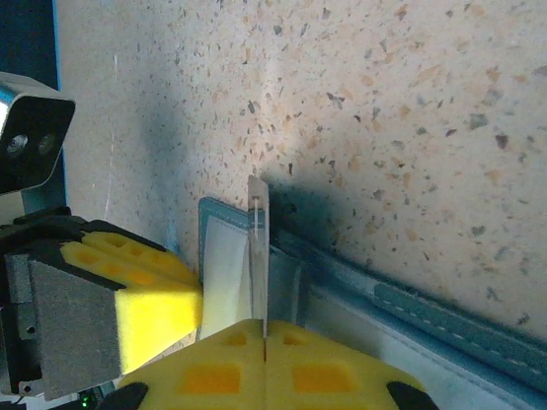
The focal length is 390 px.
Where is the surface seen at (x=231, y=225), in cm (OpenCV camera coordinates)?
(-1.6, 0.7, 14.3)

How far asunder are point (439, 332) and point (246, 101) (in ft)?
0.302

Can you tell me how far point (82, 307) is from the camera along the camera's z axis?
140mm

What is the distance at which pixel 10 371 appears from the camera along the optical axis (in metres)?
0.151

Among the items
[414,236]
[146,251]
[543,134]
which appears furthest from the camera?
[146,251]

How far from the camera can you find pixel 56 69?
2.081 ft

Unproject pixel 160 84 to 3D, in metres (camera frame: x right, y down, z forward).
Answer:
(-0.060, -0.064, 0.201)

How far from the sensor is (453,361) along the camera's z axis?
7.6cm

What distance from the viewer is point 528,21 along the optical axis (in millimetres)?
62

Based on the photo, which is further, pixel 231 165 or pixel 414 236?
pixel 231 165

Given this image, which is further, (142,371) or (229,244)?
(229,244)

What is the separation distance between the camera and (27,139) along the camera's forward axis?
143 mm

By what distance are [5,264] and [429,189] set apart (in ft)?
0.508

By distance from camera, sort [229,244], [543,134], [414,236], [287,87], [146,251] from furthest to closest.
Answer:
1. [146,251]
2. [229,244]
3. [287,87]
4. [414,236]
5. [543,134]

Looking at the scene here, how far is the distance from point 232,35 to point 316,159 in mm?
63

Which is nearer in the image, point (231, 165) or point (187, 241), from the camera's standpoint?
point (231, 165)

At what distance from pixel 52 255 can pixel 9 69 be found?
0.627m

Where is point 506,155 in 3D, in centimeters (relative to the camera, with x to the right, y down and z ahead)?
(4.0, -0.9, 6.7)

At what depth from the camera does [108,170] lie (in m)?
0.323

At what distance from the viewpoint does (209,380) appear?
2.68 inches

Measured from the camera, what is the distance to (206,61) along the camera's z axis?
0.155 m

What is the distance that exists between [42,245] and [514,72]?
0.163 meters

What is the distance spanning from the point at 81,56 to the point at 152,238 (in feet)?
0.870
